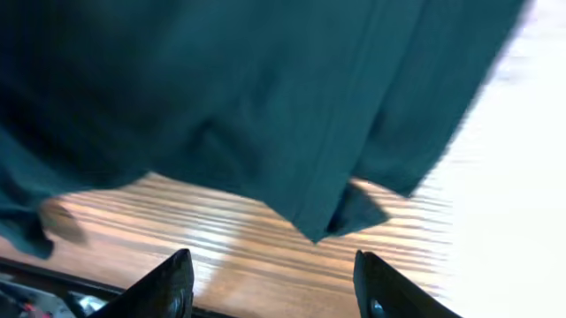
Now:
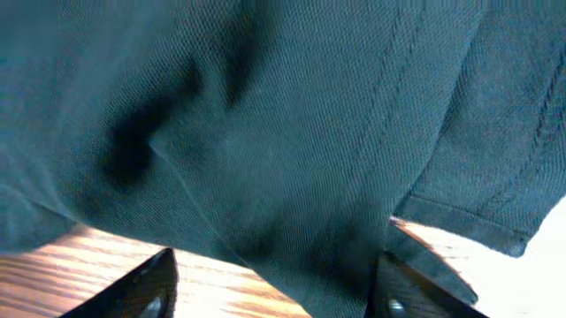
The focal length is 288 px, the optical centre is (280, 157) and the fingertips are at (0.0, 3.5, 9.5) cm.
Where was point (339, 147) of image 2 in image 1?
[313, 144]
